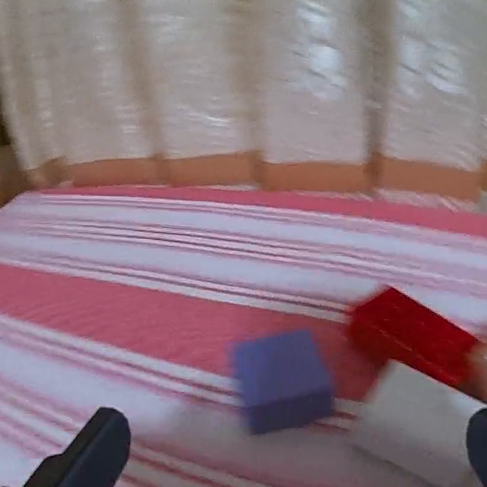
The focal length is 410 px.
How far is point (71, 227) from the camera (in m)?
0.32
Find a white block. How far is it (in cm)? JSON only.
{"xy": [416, 434], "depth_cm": 14.4}
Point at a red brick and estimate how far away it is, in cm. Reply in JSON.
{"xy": [410, 337], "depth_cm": 18.5}
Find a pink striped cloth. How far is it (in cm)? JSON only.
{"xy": [108, 306], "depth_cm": 23.7}
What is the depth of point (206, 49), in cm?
28.4
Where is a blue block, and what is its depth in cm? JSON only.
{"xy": [282, 390], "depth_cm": 16.5}
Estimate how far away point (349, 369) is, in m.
0.20
